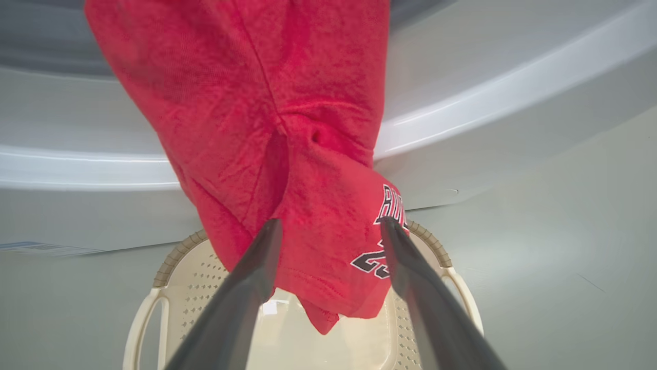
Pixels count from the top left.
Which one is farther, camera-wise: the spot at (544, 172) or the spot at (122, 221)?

the spot at (544, 172)

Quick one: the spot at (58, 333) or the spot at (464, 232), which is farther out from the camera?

the spot at (464, 232)

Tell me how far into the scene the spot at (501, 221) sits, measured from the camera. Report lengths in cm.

around 43.0 cm

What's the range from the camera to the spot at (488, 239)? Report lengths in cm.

around 41.5 cm

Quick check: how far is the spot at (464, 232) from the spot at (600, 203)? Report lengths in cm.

around 33.4 cm

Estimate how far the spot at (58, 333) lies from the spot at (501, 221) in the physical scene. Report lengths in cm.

around 65.9 cm

